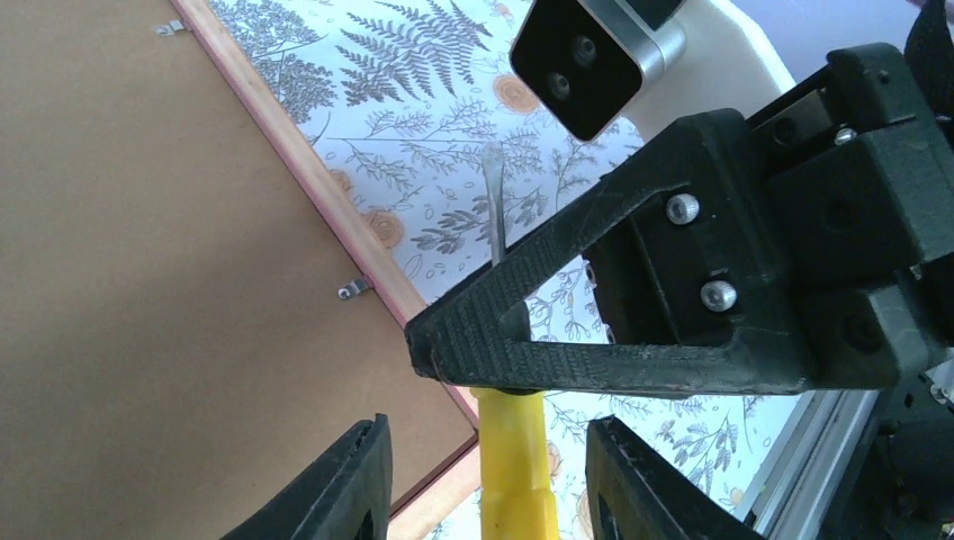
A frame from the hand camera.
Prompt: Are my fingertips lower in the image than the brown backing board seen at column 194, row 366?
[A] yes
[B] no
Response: [A]

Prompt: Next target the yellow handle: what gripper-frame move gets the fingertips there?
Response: right by 0.7 centimetres, then down by 1.9 centimetres, then forward by 0.3 centimetres

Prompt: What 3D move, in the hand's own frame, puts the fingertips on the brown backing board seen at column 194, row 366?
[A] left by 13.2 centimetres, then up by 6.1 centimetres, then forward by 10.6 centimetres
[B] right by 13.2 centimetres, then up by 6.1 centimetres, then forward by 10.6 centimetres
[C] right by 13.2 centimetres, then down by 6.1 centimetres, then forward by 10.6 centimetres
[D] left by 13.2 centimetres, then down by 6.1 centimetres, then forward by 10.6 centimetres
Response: [D]

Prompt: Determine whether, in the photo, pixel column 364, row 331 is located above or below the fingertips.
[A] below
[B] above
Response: [B]

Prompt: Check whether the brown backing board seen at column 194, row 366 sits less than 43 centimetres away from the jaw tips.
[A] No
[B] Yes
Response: [B]

